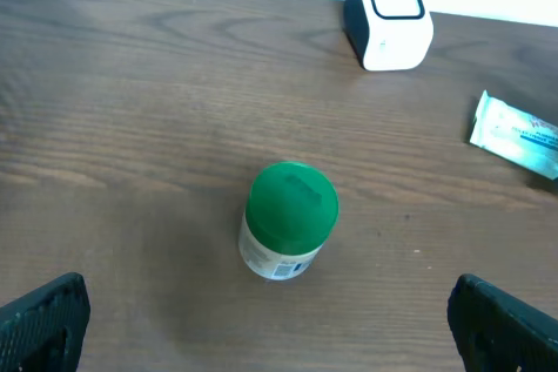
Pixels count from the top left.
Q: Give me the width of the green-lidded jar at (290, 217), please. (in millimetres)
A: Around 61 millimetres, I'd say.
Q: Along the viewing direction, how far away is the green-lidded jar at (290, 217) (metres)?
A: It's about 0.265 metres away.
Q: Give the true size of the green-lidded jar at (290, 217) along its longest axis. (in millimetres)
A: About 99 millimetres.
